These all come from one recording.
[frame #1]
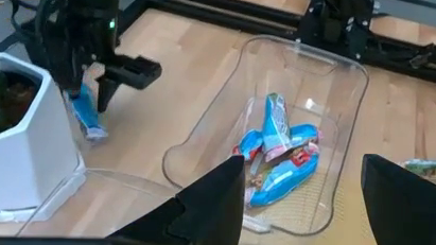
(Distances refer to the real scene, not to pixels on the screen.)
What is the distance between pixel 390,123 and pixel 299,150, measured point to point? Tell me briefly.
Around 17.3 cm.
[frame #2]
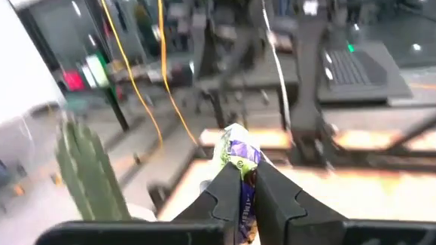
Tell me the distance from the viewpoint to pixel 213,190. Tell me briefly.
About 7.4 cm from the camera.
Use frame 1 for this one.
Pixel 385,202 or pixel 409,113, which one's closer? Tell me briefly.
Pixel 385,202, I think.
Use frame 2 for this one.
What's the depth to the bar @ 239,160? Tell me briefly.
9.9 cm.
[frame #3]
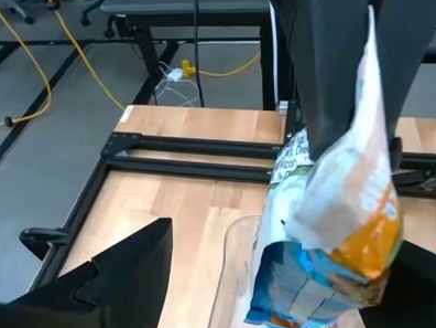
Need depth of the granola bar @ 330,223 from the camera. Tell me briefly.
Maybe 6.5 cm.
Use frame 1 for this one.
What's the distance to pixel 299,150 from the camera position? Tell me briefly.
44.3 cm from the camera.
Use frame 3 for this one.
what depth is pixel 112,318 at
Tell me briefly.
About 6.1 cm from the camera.
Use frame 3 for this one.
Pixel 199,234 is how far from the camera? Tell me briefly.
The camera is 53.5 cm from pixel 199,234.
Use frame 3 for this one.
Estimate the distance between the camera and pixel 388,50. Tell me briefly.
I'd say 6.8 cm.
